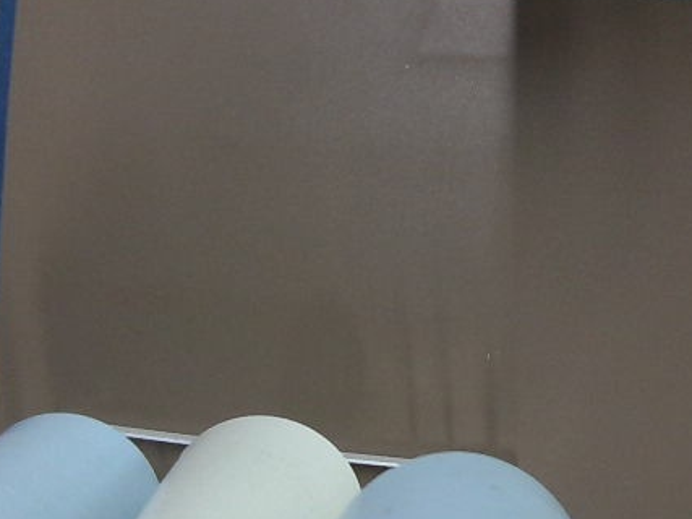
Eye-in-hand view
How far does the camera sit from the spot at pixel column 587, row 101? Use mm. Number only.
358
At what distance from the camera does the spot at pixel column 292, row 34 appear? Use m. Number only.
0.376
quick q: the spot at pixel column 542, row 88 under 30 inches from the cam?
yes
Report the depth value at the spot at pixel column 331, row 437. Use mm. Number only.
361
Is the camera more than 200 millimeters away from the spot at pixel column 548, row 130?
yes
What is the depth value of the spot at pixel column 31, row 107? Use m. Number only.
0.388
